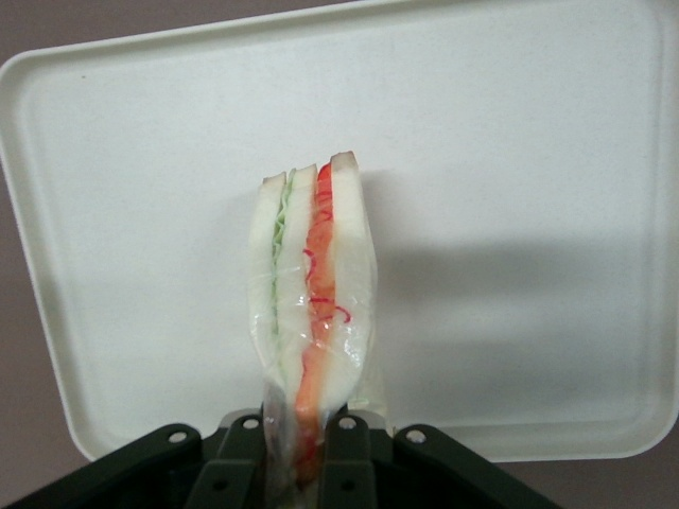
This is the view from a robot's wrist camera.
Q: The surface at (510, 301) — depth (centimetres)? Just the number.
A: 24.0
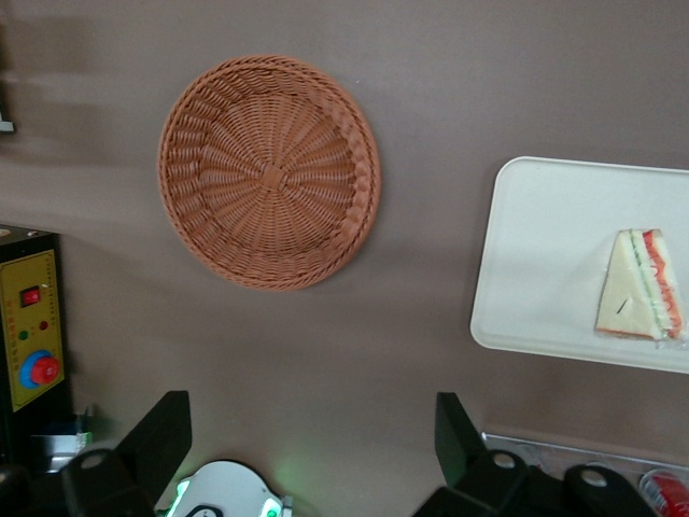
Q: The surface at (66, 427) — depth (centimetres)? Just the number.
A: 68.4
